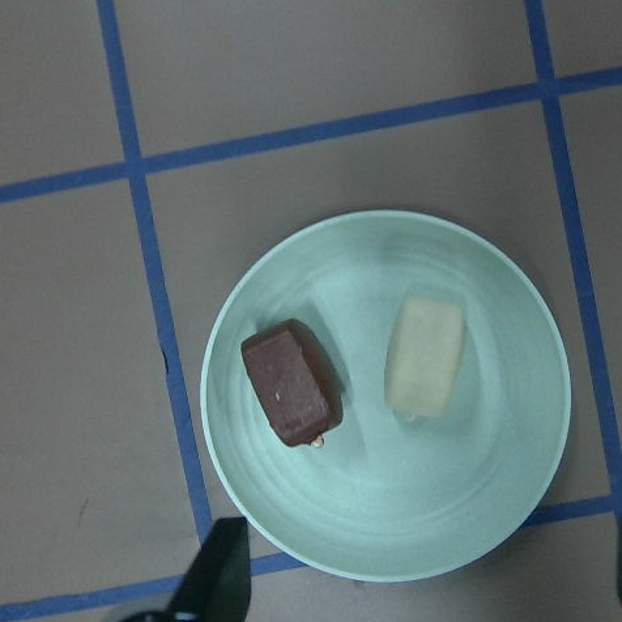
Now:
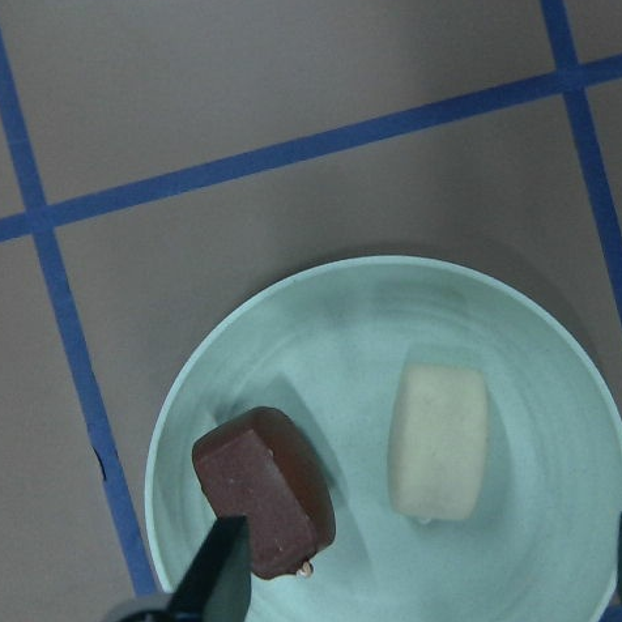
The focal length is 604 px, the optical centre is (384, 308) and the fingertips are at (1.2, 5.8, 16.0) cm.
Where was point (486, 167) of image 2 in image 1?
[479, 153]
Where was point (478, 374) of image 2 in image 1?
[459, 309]
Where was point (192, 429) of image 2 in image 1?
[239, 335]
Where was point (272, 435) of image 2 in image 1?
[302, 337]
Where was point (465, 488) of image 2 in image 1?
[441, 386]
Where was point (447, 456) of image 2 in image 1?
[429, 360]
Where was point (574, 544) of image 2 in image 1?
[524, 450]
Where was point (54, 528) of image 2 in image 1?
[123, 408]
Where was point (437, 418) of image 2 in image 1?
[423, 333]
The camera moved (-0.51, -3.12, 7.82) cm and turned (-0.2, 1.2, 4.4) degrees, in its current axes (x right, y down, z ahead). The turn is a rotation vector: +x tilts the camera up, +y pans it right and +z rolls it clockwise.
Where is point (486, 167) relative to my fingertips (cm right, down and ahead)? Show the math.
Same point in image 1: (479, 153)
Lens distortion: small
Without the rotation = (479, 153) rotated by (0.2, -1.2, -4.4) degrees = (454, 145)
Shift in x = 454 - 486 = -32 px
Pixels from centre = 454 - 384 = 70 px
Depth = (focal length · move right - pixels from centre · move ahead) / shift = (604 · (-0.51) - 70 · 7.82) / (-32) = (-308.04 - 547.4) / (-32) = -855.44 / (-32) = 26.7 cm
Right of the camera = (x - centre x) · depth / focal length = (486 - 384) · 26.7 / 604 = 4.5 cm
Down from the camera = (y - centre y) · depth / focal length = (167 - 308) · 26.7 / 604 = -6.2 cm
From the fingertips = (right, down, depth) - fingertips = (4.5, -6.2, 26.7) - (1.2, 5.8, 16.0) = (3.3, -12.0, 10.7) cm
Would closing now pinch that exact spot? no
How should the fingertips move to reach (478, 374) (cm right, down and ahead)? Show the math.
Same point in image 1: (459, 309)
Lens distortion: small
Without the rotation = (459, 309) rotated by (0.2, -1.2, -4.4) degrees = (446, 302)
Shift in y = 302 - 374 = -72 px
Pixels from centre = 302 - 308 = -6 px
Depth = (focal length · move down - pixels from centre · move ahead) / shift = (604 · (-3.12) - (-6) · 7.82) / (-72) = (-1884.48 - (-46.92)) / (-72) = -1837.56 / (-72) = 25.5 cm
Right of the camera = (x - centre x) · depth / focal length = (478 - 384) · 25.5 / 604 = 4.0 cm
Down from the camera = (y - centre y) · depth / focal length = (374 - 308) · 25.5 / 604 = 2.8 cm
From the fingertips = (right, down, depth) - fingertips = (4.0, 2.8, 25.5) - (1.2, 5.8, 16.0) = (2.8, -3.0, 9.5) cm
Would closing now pinch that exact spot? no
